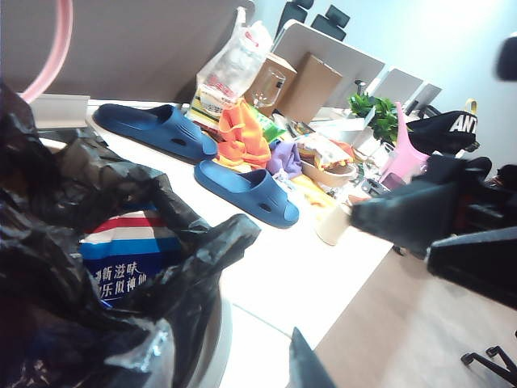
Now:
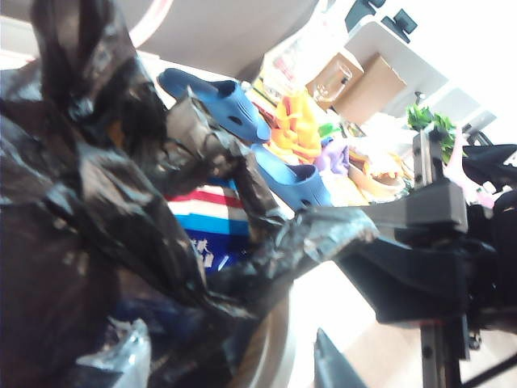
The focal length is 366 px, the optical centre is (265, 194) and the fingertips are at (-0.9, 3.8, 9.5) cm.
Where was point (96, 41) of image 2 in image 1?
out of view
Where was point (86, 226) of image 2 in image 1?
out of view
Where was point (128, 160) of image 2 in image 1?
[4, 205]
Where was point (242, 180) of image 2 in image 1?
[159, 200]
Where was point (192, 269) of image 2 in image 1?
[86, 291]
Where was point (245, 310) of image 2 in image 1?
[146, 319]
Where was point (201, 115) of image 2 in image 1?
[93, 152]
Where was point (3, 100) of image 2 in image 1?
out of view
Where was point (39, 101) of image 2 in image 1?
out of view
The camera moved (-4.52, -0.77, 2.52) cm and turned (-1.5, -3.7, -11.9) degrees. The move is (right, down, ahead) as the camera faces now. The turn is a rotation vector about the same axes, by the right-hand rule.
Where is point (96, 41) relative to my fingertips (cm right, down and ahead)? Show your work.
In image 1: out of view, so can't triangulate
Depth ≈ 15.7 cm
Right of the camera = (x - centre x) · depth / focal length = (96 - 265) · 15.7 / 366 = -7.2 cm
Down from the camera = (y - centre y) · depth / focal length = (41 - 194) · 15.7 / 366 = -6.6 cm
From the fingertips = (right, down, depth) - fingertips = (-7.2, -6.6, 15.7) - (-0.9, 3.8, 9.5) = (-6.3, -10.4, 6.2) cm
If I closed now, would that point be between the fingertips? no
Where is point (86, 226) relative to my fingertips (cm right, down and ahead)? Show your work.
In image 1: out of view, so can't triangulate
Depth ≈ 11.2 cm
Right of the camera = (x - centre x) · depth / focal length = (86 - 265) · 11.2 / 366 = -5.5 cm
Down from the camera = (y - centre y) · depth / focal length = (226 - 194) · 11.2 / 366 = 1.0 cm
From the fingertips = (right, down, depth) - fingertips = (-5.5, 1.0, 11.2) - (-0.9, 3.8, 9.5) = (-4.6, -2.8, 1.7) cm
If I closed now, would that point be between the fingertips? no
